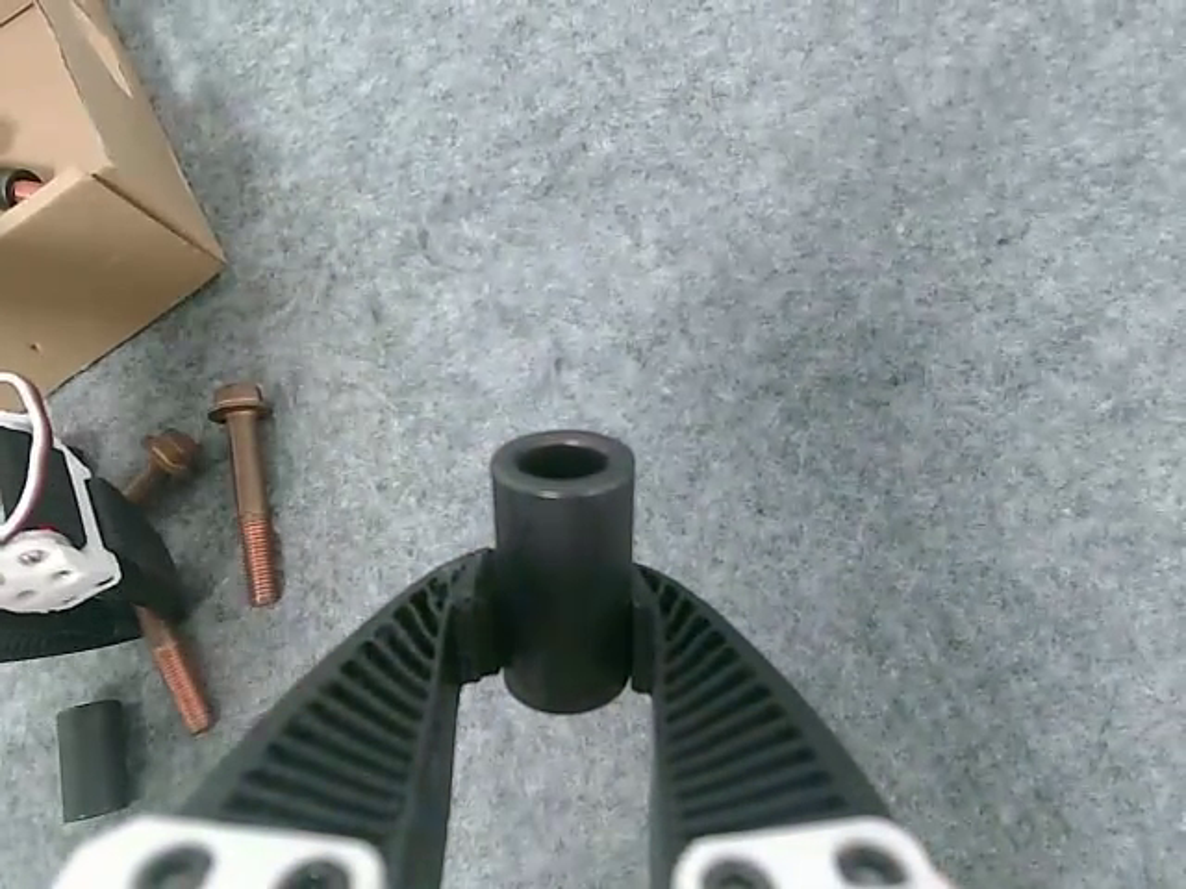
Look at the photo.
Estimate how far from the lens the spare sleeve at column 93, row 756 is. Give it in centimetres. It's 26.1 cm away.
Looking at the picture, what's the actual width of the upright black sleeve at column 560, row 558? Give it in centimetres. Maybe 1.9 cm.
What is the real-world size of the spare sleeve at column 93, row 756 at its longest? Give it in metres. Somewhere around 0.034 m.
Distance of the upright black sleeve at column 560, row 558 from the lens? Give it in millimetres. 115 mm or so.
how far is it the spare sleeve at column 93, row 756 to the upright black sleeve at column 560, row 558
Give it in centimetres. About 22.7 cm apart.
